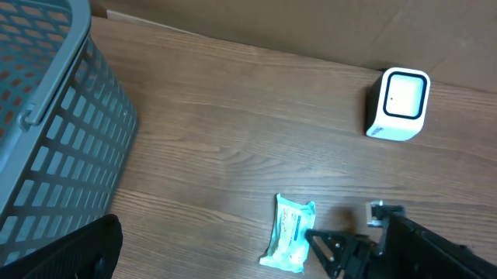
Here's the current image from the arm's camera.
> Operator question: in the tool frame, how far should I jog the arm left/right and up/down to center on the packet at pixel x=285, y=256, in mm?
61 millimetres right, 296 millimetres down
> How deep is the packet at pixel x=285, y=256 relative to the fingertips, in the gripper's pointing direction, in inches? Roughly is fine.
9 inches
